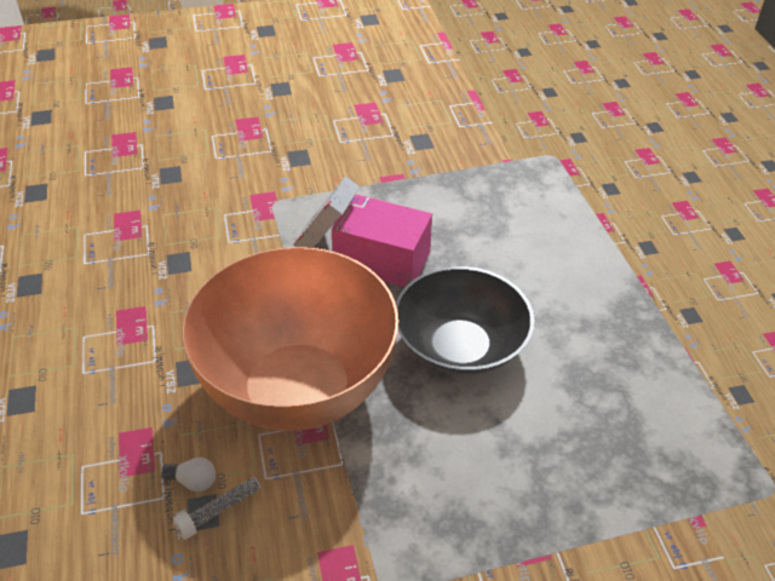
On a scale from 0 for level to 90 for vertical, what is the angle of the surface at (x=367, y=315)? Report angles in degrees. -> 63
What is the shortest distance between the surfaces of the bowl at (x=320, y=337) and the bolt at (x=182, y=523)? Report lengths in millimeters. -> 51
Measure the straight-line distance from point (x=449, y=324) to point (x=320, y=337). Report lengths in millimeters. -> 159
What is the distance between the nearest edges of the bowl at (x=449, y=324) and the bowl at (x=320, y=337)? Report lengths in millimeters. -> 22
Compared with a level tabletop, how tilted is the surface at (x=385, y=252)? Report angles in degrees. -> 90
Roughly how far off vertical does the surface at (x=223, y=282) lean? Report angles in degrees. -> 6
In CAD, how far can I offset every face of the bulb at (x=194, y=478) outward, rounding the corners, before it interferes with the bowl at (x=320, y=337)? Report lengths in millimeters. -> 53
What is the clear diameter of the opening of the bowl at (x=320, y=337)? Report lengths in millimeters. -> 224
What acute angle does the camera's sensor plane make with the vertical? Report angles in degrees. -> 46
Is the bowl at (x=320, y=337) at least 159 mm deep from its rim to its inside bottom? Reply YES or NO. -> NO.
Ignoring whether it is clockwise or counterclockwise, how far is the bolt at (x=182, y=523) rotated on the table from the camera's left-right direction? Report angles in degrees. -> 37
